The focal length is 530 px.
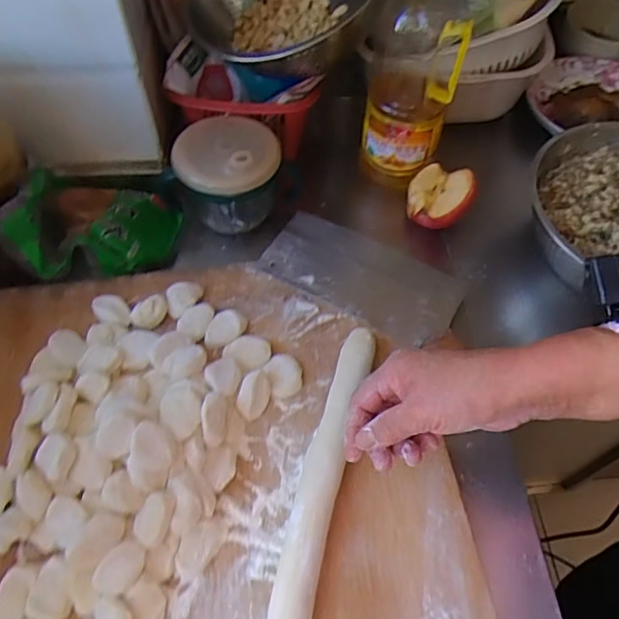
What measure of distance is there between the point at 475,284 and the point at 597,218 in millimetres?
134

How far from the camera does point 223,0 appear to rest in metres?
0.534

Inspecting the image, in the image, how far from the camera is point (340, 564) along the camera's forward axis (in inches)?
15.68

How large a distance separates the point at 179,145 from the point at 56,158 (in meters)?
0.139

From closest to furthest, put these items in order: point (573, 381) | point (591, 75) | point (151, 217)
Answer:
point (573, 381) < point (151, 217) < point (591, 75)

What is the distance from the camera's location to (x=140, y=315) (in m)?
0.500

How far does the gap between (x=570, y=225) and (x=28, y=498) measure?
538mm

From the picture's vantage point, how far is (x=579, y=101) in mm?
702

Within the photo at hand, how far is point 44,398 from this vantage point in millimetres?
421

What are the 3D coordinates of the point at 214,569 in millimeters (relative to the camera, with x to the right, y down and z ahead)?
(-70, 192, 395)

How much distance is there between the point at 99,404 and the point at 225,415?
0.342 ft

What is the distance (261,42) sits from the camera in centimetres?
56.8

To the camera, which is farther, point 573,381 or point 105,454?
point 105,454

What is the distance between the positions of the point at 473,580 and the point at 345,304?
254mm

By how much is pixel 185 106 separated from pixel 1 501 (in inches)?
15.72

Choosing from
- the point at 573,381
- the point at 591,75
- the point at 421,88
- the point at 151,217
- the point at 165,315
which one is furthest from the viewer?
the point at 591,75

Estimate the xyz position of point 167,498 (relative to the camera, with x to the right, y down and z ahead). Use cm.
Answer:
(-10.5, 14.0, 39.6)

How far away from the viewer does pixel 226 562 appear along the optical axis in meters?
0.397

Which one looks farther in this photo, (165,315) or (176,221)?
(176,221)

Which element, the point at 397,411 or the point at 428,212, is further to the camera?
the point at 428,212

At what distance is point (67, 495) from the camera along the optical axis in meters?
0.399

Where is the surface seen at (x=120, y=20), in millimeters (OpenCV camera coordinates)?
(-159, -242, 448)

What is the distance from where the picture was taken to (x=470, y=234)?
0.644 meters
